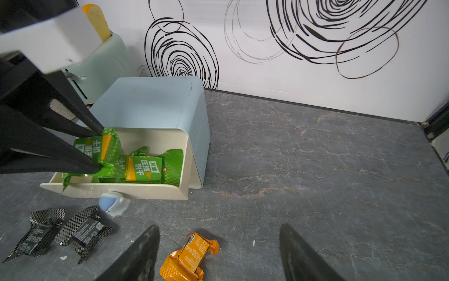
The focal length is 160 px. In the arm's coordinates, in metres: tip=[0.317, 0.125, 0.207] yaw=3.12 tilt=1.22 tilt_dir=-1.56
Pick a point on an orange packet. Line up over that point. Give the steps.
Orange packet: at (189, 258)
Where the gripper would land: (231, 272)
Error right in the picture ≈ -0.062 m
Error up in the picture ≈ 0.014 m
Picture right, in the arm's axes = (cos(yaw), sin(yaw)) = (cos(3.12), sin(3.12)) = (-1.000, 0.022)
Picture up, in the arm's axes = (-sin(yaw), cos(yaw)) = (-0.022, -1.000)
Move = error right × picture right + error up × picture up = -0.062 × (-1.000, 0.022) + 0.014 × (-0.022, -1.000) = (0.062, -0.015) m
Goal = tip + move = (0.317, 0.125) + (0.062, -0.015) = (0.379, 0.110) m
Length of the move = √(0.062² + (-0.015)²) = 0.064 m
Lined up to begin with (within 0.02 m)? 0.064 ≥ 0.02, so no
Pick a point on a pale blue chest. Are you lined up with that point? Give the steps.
Pale blue chest: at (156, 102)
Where the gripper would land: (231, 272)
Error right in the picture ≈ -0.104 m
Error up in the picture ≈ 0.177 m
Picture right, in the arm's axes = (cos(yaw), sin(yaw)) = (cos(3.12), sin(3.12)) = (-1.000, 0.022)
Picture up, in the arm's axes = (-sin(yaw), cos(yaw)) = (-0.022, -1.000)
Move = error right × picture right + error up × picture up = -0.104 × (-1.000, 0.022) + 0.177 × (-0.022, -1.000) = (0.100, -0.179) m
Goal = tip + move = (0.317, 0.125) + (0.100, -0.179) = (0.417, -0.054) m
Length of the move = √(0.100² + (-0.179)²) = 0.205 m
Lined up (within 0.02 m)? 0.205 ≥ 0.02, so no
